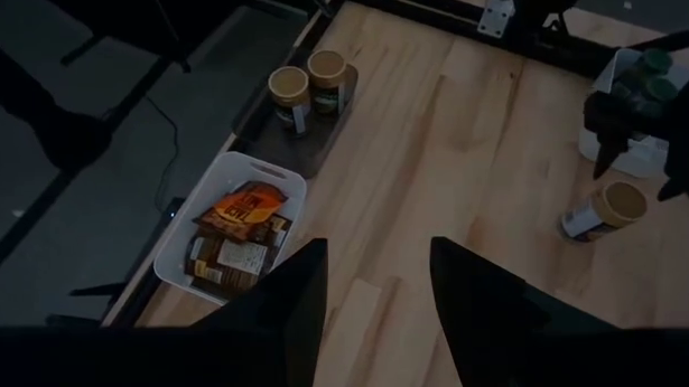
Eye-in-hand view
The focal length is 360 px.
[request] Is the distance from the camera to the spot at pixel 514,271 smaller than the distance from the camera to the spot at pixel 420,58? Write 1 for yes and 0 for no.
[reply] 1
[request] Find the depth of the spot at pixel 2,150.
[reply] That's 156 centimeters.
[request] please estimate depth for the spot at pixel 236,12
[reply] The camera is 193 centimeters from the spot at pixel 236,12.
[request] which of the spot at pixel 286,101 and the spot at pixel 26,239 does the camera see from farther away
[reply] The spot at pixel 26,239 is the farther one.
